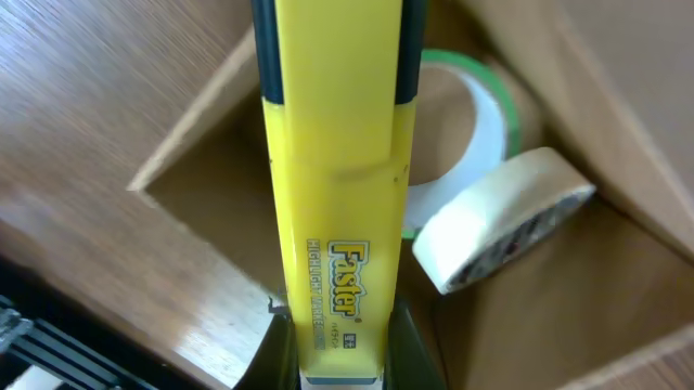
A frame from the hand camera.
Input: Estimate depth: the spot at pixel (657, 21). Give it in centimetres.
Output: 17.9 cm
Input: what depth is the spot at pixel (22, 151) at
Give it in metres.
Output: 0.234 m
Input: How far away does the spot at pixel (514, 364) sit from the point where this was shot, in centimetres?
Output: 17.9 cm
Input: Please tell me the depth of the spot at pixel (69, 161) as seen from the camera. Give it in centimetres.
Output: 23.5 cm
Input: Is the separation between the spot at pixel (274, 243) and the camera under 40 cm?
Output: yes
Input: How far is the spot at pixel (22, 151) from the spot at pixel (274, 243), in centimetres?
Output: 20.2 cm
